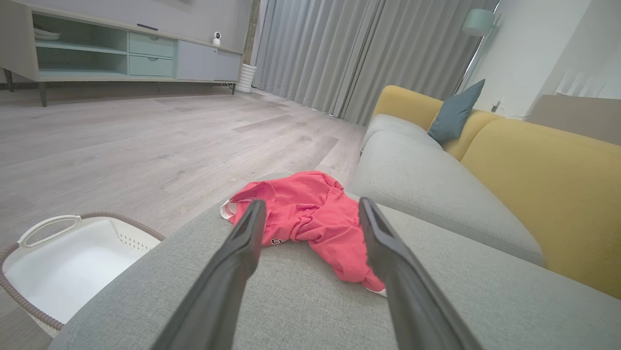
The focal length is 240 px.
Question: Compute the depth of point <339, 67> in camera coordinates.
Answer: 353 cm

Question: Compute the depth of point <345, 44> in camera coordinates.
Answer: 342 cm

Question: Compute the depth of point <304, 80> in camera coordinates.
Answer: 375 cm

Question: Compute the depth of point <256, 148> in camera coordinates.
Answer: 161 cm

